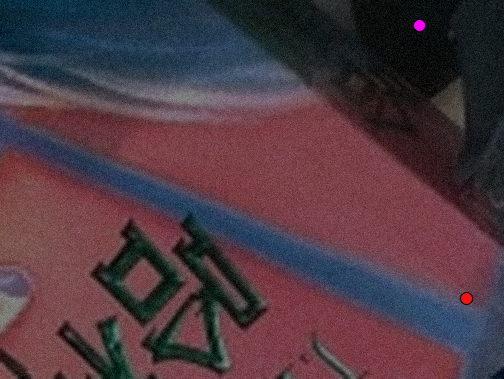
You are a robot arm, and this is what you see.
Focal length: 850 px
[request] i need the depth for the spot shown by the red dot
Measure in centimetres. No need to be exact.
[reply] 9
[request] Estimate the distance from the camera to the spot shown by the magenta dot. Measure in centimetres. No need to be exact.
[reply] 10
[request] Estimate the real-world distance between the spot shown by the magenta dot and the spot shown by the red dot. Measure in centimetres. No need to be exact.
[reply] 3
